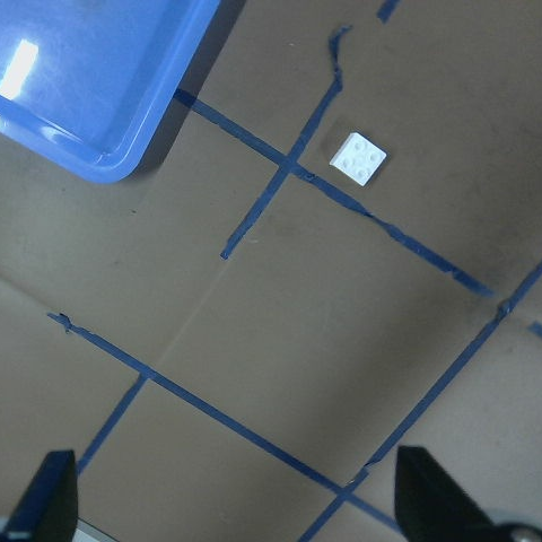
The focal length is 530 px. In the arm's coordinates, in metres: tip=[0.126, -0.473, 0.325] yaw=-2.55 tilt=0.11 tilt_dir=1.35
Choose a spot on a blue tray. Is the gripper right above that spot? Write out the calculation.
Blue tray: at (75, 78)
Spot straight below the gripper: (235, 267)
Offset right in the picture: about -0.137 m
Offset up in the picture: about 0.171 m
Picture right, in the arm's axes = (cos(yaw), sin(yaw)) = (cos(-2.55), sin(-2.55)) = (-0.830, -0.558)
Picture up, in the arm's axes = (-sin(yaw), cos(yaw)) = (0.558, -0.830)
Move = offset right * picture right + offset up * picture up = -0.137 * (-0.830, -0.558) + 0.171 * (0.558, -0.830) = (0.209, -0.065) m
Target = tip + move = (0.126, -0.473) + (0.209, -0.065) = (0.335, -0.538) m
Distance to move = sqrt(0.209^2 + (-0.065)^2) = 0.219 m
Lined up (within 0.02 m)? 0.219 >= 0.02, so no
